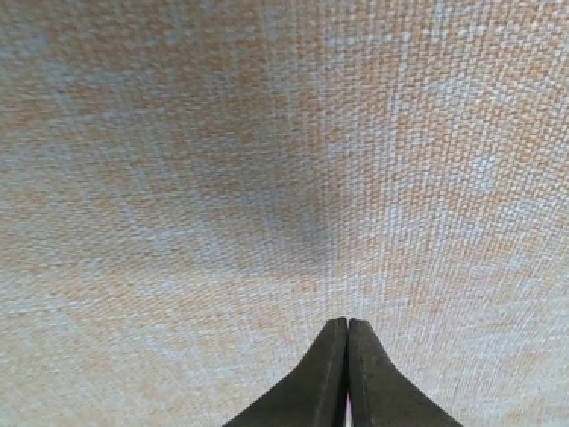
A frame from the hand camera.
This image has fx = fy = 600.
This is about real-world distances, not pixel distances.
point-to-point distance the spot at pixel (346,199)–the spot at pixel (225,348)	82 mm
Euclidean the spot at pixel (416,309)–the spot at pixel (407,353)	37 mm
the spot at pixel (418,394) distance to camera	90 mm
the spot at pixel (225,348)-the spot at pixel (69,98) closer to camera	The spot at pixel (69,98)
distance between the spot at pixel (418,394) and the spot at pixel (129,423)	178 mm
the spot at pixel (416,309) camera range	185 mm
